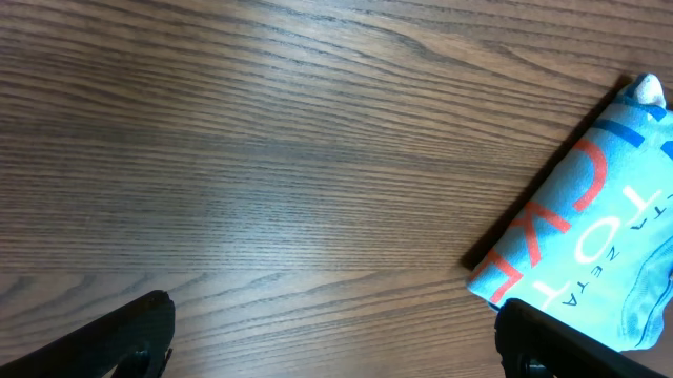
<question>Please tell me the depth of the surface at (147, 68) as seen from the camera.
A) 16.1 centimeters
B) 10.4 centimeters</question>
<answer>A)</answer>
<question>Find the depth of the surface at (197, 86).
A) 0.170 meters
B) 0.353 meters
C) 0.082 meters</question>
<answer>A)</answer>
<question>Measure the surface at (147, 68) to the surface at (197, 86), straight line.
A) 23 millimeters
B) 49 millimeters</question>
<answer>A)</answer>
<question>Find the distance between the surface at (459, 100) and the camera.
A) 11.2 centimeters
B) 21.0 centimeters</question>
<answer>B)</answer>
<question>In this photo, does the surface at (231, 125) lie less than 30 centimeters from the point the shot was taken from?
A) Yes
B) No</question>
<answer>A)</answer>
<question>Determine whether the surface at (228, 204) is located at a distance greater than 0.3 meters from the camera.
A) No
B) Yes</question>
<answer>A)</answer>
